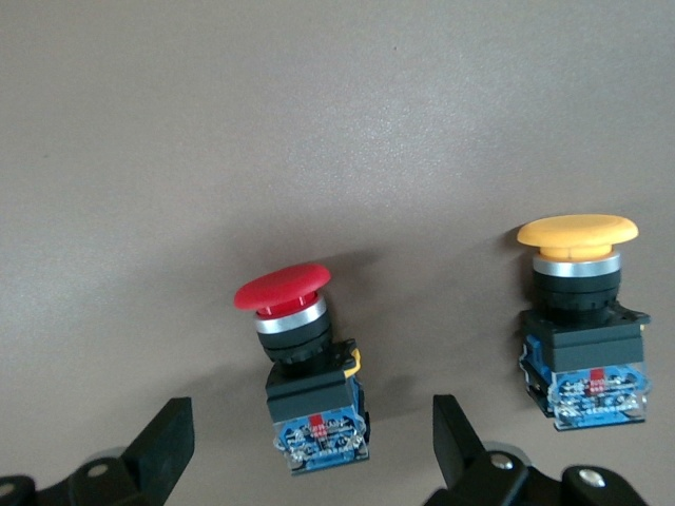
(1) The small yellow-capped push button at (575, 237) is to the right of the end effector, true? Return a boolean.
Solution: true
